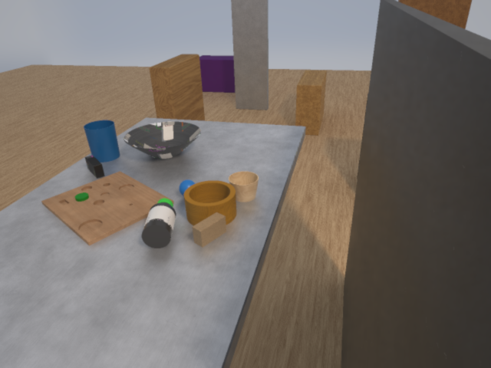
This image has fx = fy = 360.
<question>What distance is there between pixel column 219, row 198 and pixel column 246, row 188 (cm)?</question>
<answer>Approximately 5.9 centimetres</answer>
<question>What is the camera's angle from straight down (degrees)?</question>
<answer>Approximately 62 deg</answer>
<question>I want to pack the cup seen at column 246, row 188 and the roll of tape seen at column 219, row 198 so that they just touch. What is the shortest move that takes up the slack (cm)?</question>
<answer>Approximately 1.2 centimetres</answer>
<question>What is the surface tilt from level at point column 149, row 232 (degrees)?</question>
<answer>Approximately 90 deg</answer>
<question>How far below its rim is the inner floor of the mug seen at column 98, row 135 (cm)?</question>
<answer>Approximately 8.6 centimetres</answer>
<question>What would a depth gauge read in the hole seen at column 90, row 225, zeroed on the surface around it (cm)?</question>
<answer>Approximately 0.5 centimetres</answer>
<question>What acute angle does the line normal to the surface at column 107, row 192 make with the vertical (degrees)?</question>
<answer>Approximately 5 deg</answer>
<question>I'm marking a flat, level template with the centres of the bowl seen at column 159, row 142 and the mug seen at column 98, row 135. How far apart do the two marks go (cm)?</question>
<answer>Approximately 15.4 centimetres</answer>
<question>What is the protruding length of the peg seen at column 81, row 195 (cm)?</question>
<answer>Approximately 0.6 centimetres</answer>
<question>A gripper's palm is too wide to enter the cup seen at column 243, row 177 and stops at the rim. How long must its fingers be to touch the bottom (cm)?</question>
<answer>Approximately 4.0 centimetres</answer>
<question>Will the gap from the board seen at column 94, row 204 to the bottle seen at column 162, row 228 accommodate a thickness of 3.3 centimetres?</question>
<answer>No</answer>
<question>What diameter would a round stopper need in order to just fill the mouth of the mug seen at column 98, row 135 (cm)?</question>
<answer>Approximately 7.0 centimetres</answer>
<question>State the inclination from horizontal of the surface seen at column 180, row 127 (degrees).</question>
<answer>Approximately 43 deg</answer>
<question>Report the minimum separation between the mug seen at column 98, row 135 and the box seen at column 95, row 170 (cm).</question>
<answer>Approximately 2.5 centimetres</answer>
